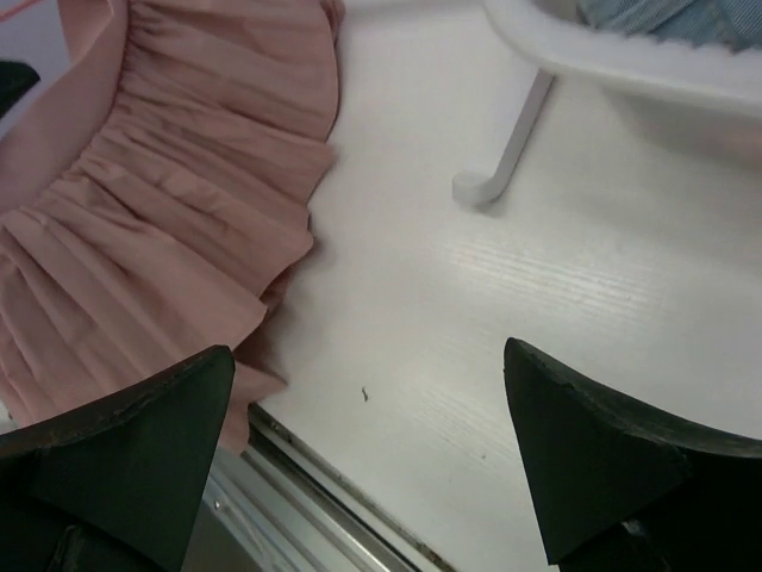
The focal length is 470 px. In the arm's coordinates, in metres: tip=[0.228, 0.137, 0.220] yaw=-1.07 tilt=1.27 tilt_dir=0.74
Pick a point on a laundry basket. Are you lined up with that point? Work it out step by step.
Laundry basket: pixel (692, 98)
Going straight down, the gripper lands at: (567, 391)
Gap right in the image ≈ 0.098 m
Gap up in the image ≈ 0.073 m
Image right, in the arm's axes = (cos(yaw), sin(yaw)) = (cos(-1.07), sin(-1.07)) = (0.480, -0.877)
Image up, in the arm's axes = (-sin(yaw), cos(yaw)) = (0.877, 0.480)
Move = gap right × image right + gap up × image up = 0.098 × (0.480, -0.877) + 0.073 × (0.877, 0.480) = (0.111, -0.051) m
New position = tip + move = (0.228, 0.137) + (0.111, -0.051) = (0.339, 0.086) m
Length of the move = √(0.111² + (-0.051)²) = 0.122 m
Lined up (within 0.02 m)? 0.122 ≥ 0.02, so no
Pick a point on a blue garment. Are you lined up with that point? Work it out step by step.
Blue garment: pixel (731, 23)
Going straight down, the gripper lands at: (567, 391)
Gap right in the image ≈ 0.115 m
Gap up in the image ≈ 0.116 m
Image right, in the arm's axes = (cos(yaw), sin(yaw)) = (cos(-1.07), sin(-1.07)) = (0.480, -0.877)
Image up, in the arm's axes = (-sin(yaw), cos(yaw)) = (0.877, 0.480)
Move = gap right × image right + gap up × image up = 0.115 × (0.480, -0.877) + 0.116 × (0.877, 0.480) = (0.157, -0.045) m
New position = tip + move = (0.228, 0.137) + (0.157, -0.045) = (0.385, 0.092) m
Length of the move = √(0.157² + (-0.045)²) = 0.163 m
Lined up (within 0.02 m)? 0.163 ≥ 0.02, so no
